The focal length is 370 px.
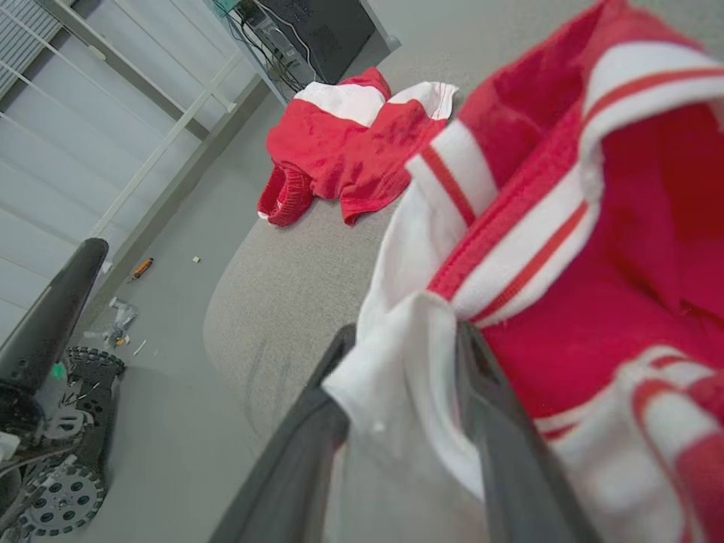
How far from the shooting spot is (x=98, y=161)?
6.175 feet

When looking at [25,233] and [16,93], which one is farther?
[25,233]

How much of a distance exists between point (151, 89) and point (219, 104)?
33.1 cm

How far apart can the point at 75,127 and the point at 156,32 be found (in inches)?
22.80

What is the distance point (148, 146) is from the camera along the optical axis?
1988 mm

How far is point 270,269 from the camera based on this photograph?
0.36 metres

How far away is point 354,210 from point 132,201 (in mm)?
2126

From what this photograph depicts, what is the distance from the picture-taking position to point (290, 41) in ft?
4.27

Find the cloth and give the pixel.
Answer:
(637, 248)

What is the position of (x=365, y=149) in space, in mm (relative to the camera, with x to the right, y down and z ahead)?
(3, -91, 281)

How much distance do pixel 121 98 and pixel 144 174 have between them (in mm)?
363

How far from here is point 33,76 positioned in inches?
64.00

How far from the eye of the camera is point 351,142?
295 mm

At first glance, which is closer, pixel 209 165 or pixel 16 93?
pixel 16 93

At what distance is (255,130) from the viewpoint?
2.11m

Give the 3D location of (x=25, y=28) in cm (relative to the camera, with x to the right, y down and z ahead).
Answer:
(-132.6, -95.9, 152.3)

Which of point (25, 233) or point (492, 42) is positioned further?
point (25, 233)

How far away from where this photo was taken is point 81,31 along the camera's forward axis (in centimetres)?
166.7
